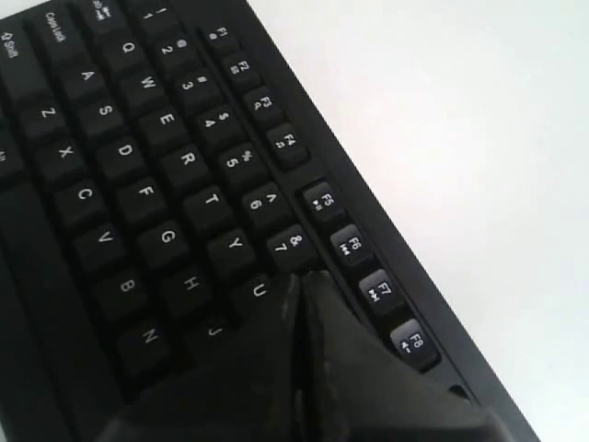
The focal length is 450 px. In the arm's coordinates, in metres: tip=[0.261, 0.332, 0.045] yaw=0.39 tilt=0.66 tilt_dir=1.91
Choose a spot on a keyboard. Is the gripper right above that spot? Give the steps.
Keyboard: at (175, 172)
Spot straight below the gripper: (291, 332)
Error right in the image: about -0.044 m
Error up in the image: about 0.056 m
Image right, in the arm's axes = (cos(yaw), sin(yaw)) = (cos(0.39), sin(0.39)) = (0.925, 0.380)
Image up, in the arm's axes = (-sin(yaw), cos(yaw)) = (-0.380, 0.925)
Move = error right * image right + error up * image up = -0.044 * (0.925, 0.380) + 0.056 * (-0.380, 0.925) = (-0.062, 0.035) m
New position = tip + move = (0.261, 0.332) + (-0.062, 0.035) = (0.199, 0.367) m
Distance to move = sqrt((-0.062)^2 + 0.035^2) = 0.071 m
Lined up (within 0.02 m)? 0.071 >= 0.02, so no
